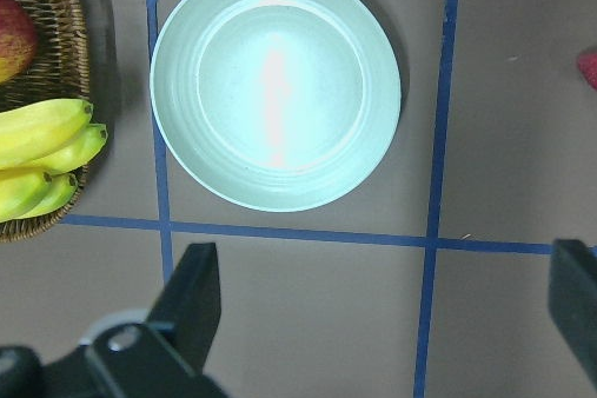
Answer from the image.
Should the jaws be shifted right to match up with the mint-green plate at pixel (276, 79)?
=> no
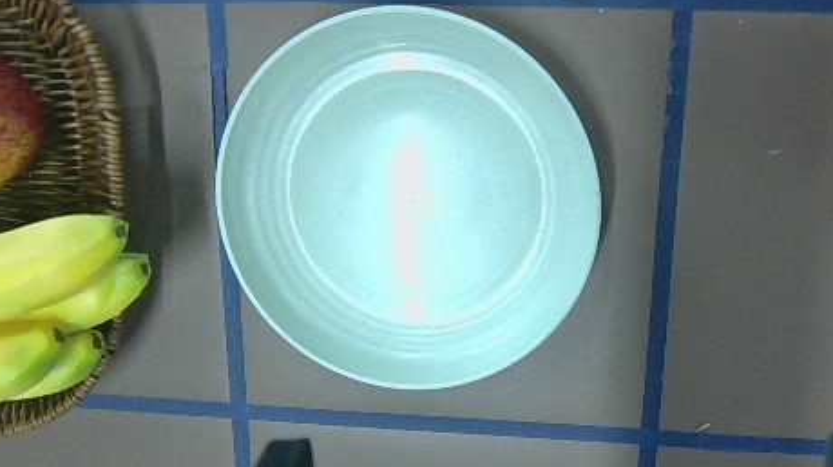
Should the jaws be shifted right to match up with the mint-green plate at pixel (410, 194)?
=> no
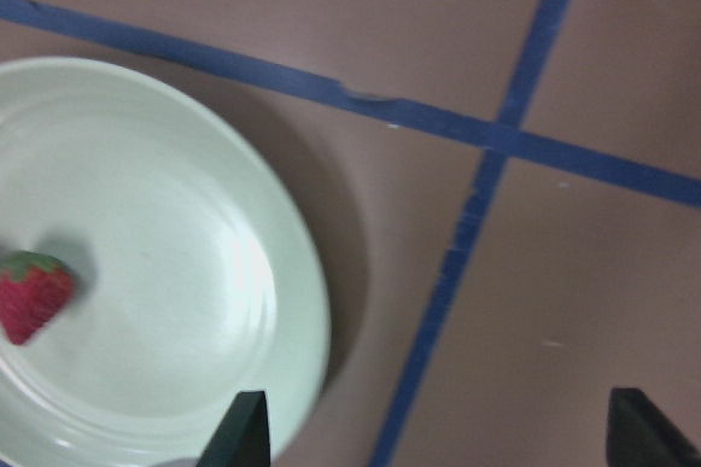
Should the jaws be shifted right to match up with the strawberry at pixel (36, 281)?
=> no
